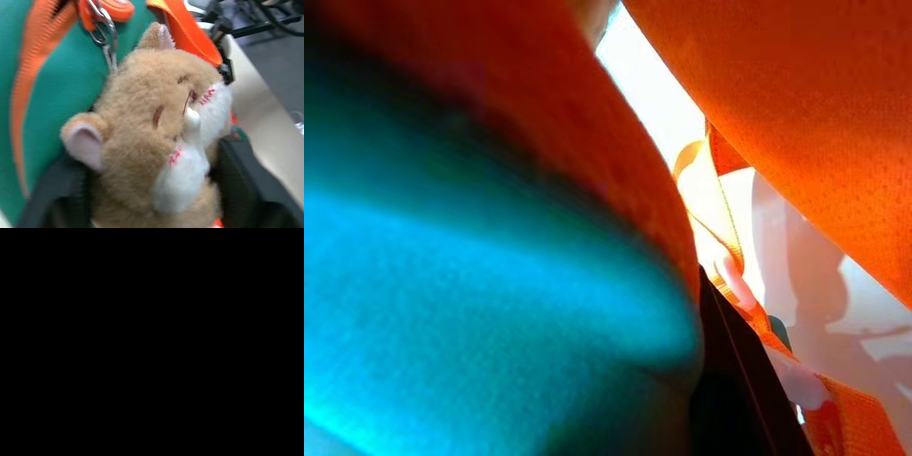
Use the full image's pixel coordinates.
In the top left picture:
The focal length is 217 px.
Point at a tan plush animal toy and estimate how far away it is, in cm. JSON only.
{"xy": [163, 152], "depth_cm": 6.6}
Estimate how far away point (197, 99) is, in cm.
8.1
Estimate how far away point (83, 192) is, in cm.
6.2
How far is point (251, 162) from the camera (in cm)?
7.0
